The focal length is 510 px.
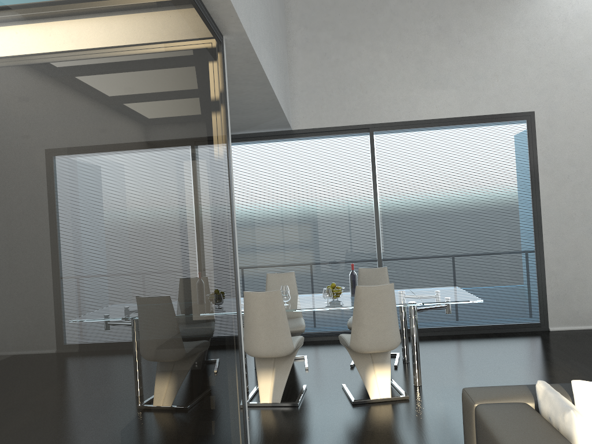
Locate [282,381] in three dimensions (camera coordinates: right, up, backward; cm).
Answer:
(-11, -134, -432)

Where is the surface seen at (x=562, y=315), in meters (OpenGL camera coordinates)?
(3.26, -1.15, -6.27)

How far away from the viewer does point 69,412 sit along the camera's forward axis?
1.19 meters

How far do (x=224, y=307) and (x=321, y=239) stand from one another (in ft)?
12.4

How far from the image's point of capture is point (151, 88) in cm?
188

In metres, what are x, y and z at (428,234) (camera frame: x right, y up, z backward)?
(1.65, -0.16, -6.41)

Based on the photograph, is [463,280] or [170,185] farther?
[463,280]

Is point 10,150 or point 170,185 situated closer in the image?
point 10,150

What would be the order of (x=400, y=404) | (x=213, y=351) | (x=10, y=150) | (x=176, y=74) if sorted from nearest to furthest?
(x=10, y=150), (x=176, y=74), (x=213, y=351), (x=400, y=404)

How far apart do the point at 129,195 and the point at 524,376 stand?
4.19 metres

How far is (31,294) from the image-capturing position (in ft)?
3.53

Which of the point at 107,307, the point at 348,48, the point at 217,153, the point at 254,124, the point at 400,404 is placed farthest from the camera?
the point at 348,48

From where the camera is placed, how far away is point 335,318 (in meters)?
6.50

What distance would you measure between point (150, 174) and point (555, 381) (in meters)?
4.06

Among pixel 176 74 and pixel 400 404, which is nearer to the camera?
pixel 176 74

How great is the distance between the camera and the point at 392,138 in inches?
254

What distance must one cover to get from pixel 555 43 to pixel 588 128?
112 cm

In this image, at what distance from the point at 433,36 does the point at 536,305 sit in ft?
11.7

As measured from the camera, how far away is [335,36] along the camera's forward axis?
6.51m

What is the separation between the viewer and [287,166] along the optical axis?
655 cm

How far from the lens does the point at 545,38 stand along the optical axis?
630cm

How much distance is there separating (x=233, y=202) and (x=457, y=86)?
426 cm

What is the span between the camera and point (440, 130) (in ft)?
21.0
